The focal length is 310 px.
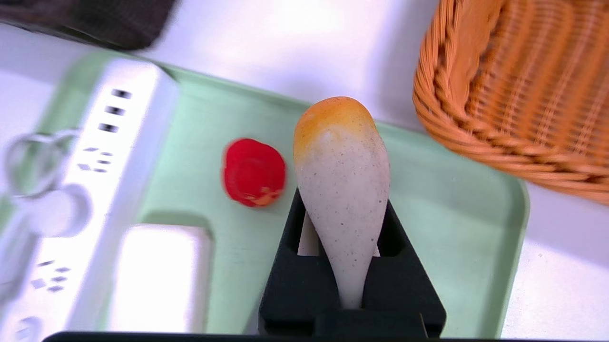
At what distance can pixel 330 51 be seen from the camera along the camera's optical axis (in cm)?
27.0

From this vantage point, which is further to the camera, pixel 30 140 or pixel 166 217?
pixel 30 140

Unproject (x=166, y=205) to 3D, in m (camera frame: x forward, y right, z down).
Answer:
(0.252, -0.115, 0.025)

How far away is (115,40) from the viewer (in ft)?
0.830

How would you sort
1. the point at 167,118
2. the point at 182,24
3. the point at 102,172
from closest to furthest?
1. the point at 102,172
2. the point at 167,118
3. the point at 182,24

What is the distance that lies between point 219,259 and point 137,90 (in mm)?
152

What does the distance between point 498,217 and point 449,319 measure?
0.078m

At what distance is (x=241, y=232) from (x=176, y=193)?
2.61 inches

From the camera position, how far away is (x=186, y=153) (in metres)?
0.263

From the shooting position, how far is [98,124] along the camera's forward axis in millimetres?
246

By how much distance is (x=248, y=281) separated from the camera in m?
0.227

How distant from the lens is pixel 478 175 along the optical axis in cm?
22.4

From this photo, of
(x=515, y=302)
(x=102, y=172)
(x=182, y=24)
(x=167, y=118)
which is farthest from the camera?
(x=182, y=24)

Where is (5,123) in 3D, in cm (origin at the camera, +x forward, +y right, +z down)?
(30.6, -30.0, -5.1)

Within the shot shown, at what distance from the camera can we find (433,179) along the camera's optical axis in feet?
0.754

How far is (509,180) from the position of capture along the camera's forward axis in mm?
216

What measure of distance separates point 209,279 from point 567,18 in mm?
327

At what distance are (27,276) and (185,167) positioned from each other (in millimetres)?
130

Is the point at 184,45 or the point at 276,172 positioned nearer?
the point at 276,172

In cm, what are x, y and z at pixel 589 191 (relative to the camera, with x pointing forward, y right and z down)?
(13.1, 12.0, 0.7)

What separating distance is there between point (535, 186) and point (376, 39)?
6.75 inches

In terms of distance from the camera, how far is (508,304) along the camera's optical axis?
0.666 feet

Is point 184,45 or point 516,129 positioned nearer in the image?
point 516,129
